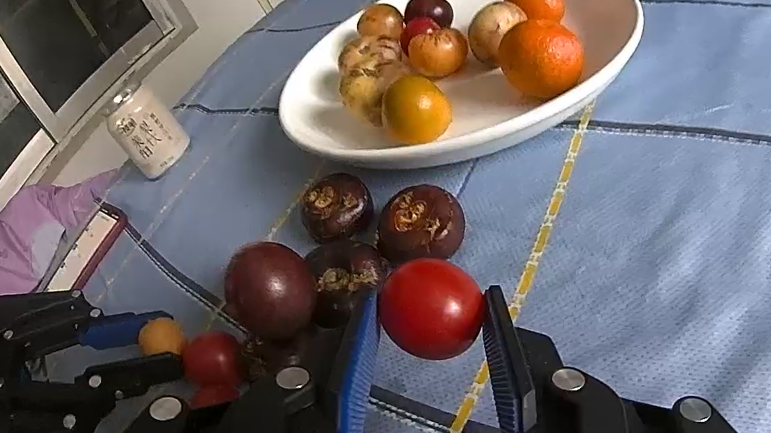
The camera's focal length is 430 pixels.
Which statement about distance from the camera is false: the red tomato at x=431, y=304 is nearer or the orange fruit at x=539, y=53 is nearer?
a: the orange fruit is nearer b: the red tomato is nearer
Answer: a
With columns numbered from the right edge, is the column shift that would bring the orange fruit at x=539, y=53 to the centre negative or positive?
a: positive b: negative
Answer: a
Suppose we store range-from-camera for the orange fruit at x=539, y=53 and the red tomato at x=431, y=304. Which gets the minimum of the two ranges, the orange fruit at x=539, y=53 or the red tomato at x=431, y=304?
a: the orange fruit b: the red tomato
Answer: b
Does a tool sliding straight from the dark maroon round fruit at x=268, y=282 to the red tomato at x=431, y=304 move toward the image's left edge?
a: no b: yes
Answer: a
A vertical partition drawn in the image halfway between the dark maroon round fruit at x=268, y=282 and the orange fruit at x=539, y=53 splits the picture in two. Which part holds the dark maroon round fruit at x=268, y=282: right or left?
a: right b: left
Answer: b
